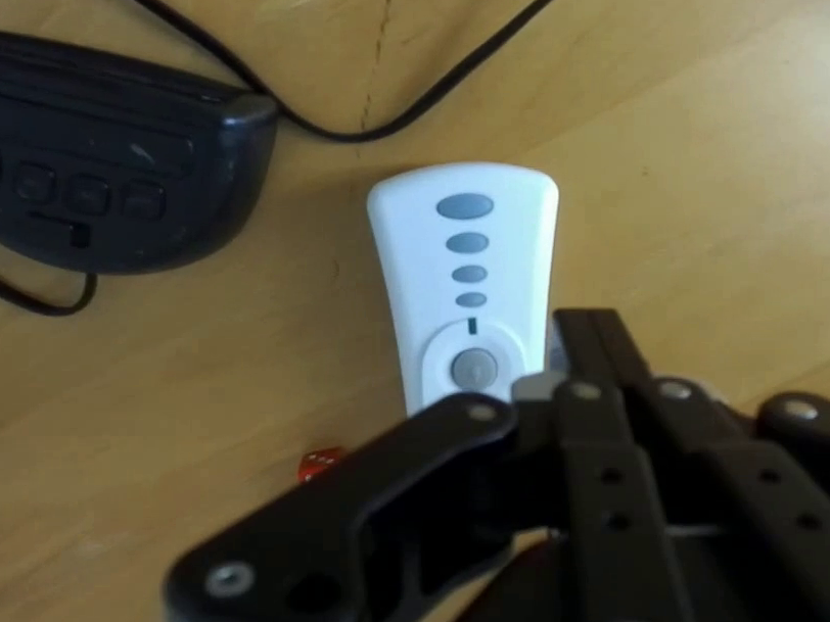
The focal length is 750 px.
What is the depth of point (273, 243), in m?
0.262
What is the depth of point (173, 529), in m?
0.283
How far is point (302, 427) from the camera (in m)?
0.278
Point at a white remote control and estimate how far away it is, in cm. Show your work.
Pixel: (462, 216)
Endpoints: (389, 296), (549, 272)
Apparent span = sqrt((549 - 389)**2 + (296 - 272)**2) = 162 px
Real span ~ 5.2 cm
Depth = focal length * real span / apparent span = 750 * 5.2 / 162 = 24.1 cm
